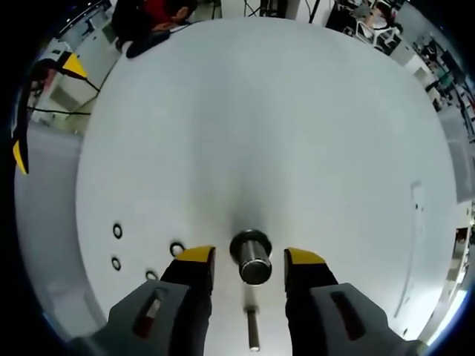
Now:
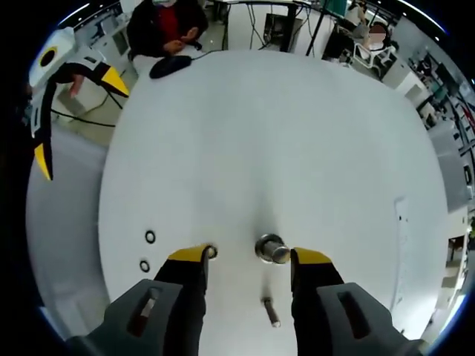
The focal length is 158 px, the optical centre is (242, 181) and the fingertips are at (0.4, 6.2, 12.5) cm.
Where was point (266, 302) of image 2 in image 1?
[250, 313]
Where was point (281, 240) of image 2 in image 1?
[270, 240]
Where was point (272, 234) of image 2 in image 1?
[259, 231]
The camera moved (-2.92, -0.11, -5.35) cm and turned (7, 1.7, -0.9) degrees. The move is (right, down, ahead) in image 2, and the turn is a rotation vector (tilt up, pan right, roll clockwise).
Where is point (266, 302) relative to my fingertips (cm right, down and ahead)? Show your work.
In image 1: (250, 313)
Lens distortion: too large to triangulate
Depth by eye ≈ 15.6 cm
Right of the camera ≈ 3.0 cm
Down from the camera ≈ 15.4 cm
From the fingertips = (right, down, depth) - fingertips = (3.0, 15.4, 15.6) - (0.4, 6.2, 12.5) = (2.6, 9.2, 3.1) cm
Between the fingers? no
